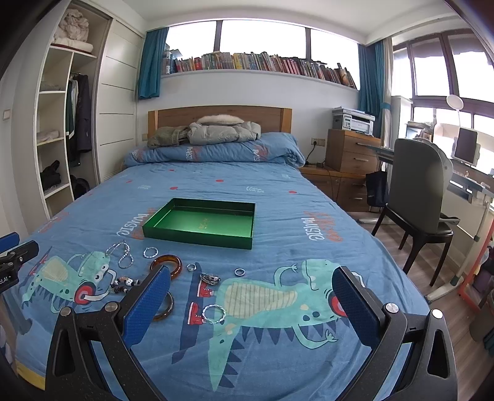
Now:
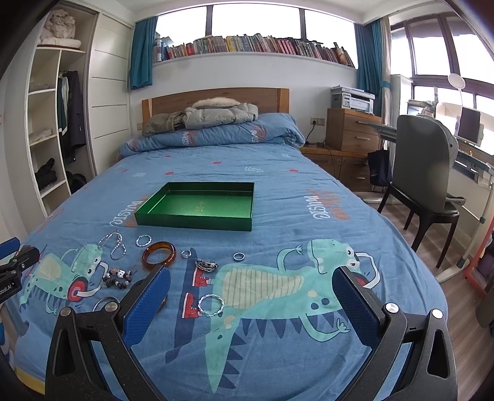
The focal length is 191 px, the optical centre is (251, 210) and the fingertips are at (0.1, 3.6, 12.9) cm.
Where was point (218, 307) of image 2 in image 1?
[220, 316]
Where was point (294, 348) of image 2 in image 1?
[287, 353]
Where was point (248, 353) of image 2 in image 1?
[246, 356]
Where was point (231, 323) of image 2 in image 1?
[232, 330]
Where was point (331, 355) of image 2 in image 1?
[319, 361]
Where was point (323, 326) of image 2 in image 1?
[313, 335]
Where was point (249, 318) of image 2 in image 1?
[248, 326]
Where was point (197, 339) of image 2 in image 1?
[201, 342]
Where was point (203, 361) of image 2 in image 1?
[206, 362]
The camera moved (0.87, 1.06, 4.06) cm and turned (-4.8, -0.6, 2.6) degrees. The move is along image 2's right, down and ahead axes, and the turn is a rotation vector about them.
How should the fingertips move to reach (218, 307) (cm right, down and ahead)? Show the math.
Match in image 1: (220, 316)
Lens distortion: too large to triangulate
Depth by eye ≈ 26.0 cm
Right of the camera ≈ -5.0 cm
Down from the camera ≈ 14.8 cm
From the fingertips = (right, down, depth) - fingertips = (-5.0, 14.8, 26.0) - (0.1, 3.6, 12.9) = (-5.1, 11.2, 13.1) cm
Would closing now pinch that exact spot? no
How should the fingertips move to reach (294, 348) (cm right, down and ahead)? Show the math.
Match in image 1: (287, 353)
Lens distortion: too large to triangulate
Depth by eye ≈ 20.1 cm
Right of the camera ≈ 5.7 cm
Down from the camera ≈ 18.4 cm
From the fingertips = (right, down, depth) - fingertips = (5.7, 18.4, 20.1) - (0.1, 3.6, 12.9) = (5.6, 14.8, 7.2) cm
Would closing now pinch that exact spot? no
